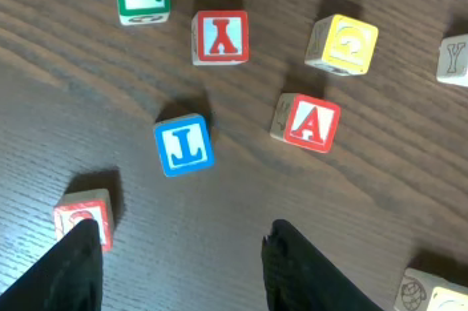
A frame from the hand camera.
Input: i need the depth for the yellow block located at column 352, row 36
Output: 261 mm
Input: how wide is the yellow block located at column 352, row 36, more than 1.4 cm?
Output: yes
